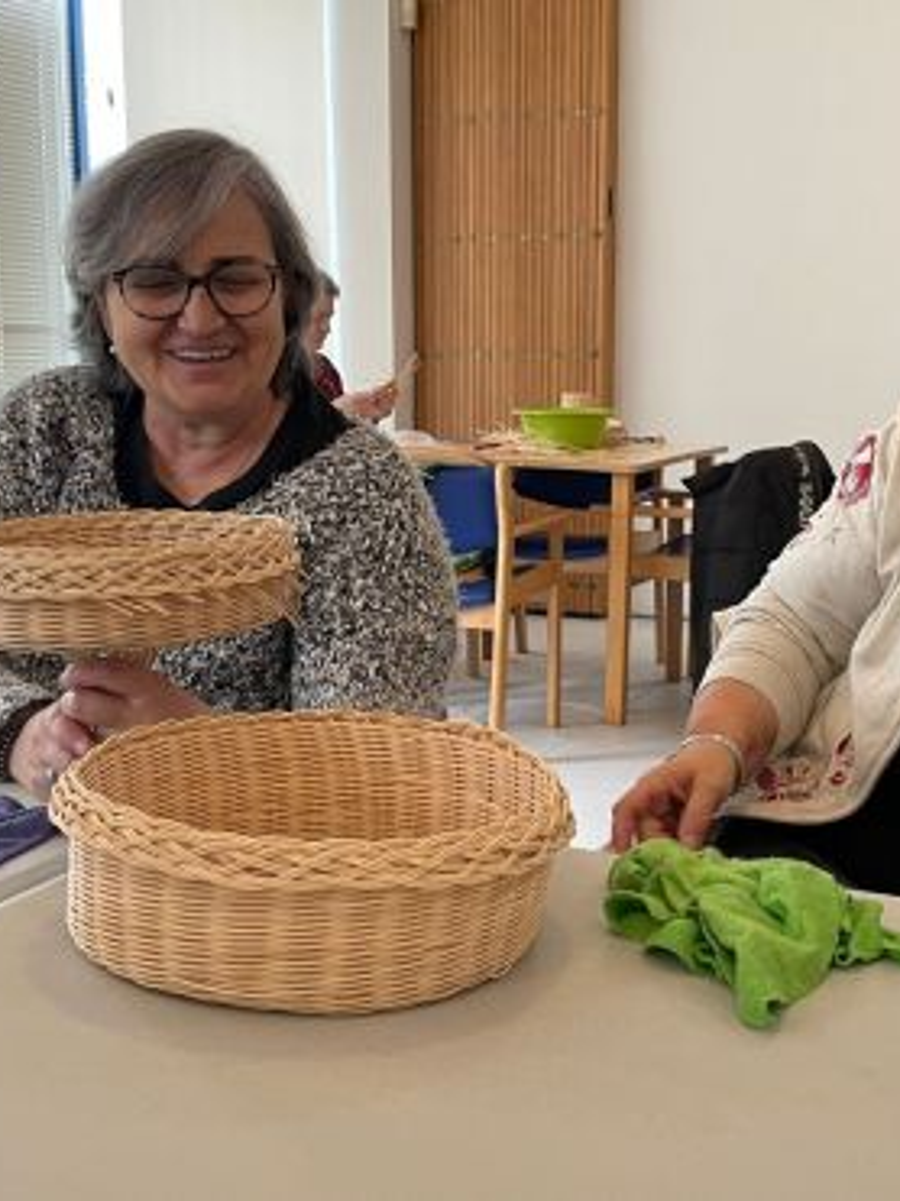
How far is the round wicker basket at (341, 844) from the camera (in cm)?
83.5
